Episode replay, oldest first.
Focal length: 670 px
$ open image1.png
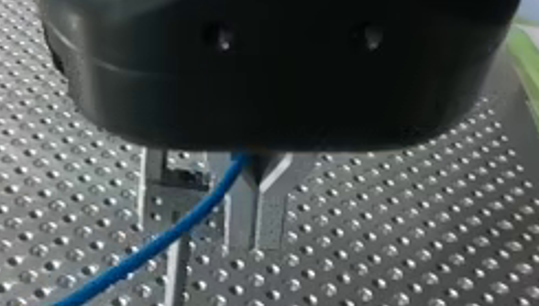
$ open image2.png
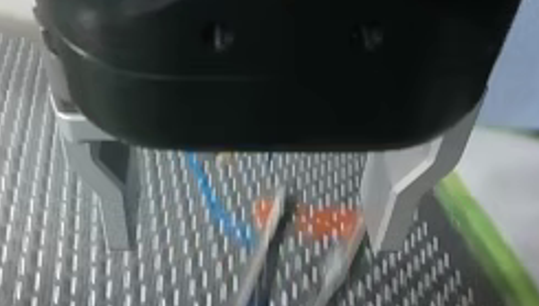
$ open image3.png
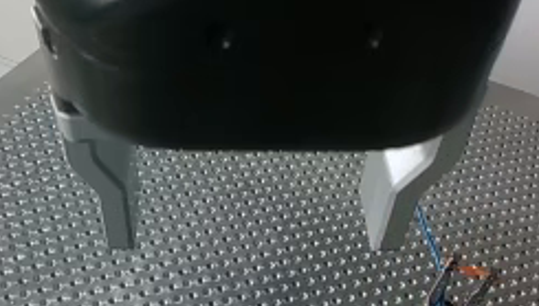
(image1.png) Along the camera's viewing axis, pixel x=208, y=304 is 34.4 cm out.
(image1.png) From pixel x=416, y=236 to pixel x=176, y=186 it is 23.7 cm.
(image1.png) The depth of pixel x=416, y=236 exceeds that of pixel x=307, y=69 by 34.0 cm.
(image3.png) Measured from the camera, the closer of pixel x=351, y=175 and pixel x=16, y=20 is pixel x=351, y=175.
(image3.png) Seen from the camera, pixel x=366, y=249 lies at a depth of 67.9 cm.
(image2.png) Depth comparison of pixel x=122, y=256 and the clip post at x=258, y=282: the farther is pixel x=122, y=256.
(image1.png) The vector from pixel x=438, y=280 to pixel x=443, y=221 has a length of 5.8 cm.
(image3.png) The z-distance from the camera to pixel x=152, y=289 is 59.1 cm.
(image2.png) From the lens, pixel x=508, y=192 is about 68.6 cm away.
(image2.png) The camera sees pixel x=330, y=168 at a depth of 60.2 cm.
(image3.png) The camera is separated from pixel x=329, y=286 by 63.2 cm.
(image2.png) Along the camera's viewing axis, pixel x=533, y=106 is 92.7 cm out.
